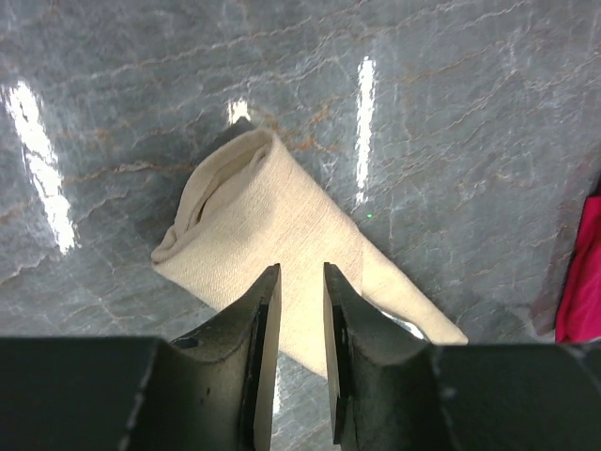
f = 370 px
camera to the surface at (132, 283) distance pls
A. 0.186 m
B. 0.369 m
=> A
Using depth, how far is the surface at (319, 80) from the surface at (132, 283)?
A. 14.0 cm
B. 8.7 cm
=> A
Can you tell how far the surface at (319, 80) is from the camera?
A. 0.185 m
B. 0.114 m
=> A
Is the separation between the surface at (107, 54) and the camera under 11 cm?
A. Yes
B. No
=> B
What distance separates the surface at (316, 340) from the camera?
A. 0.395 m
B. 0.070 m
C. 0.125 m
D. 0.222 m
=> D
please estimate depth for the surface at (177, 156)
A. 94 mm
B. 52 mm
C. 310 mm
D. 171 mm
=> D
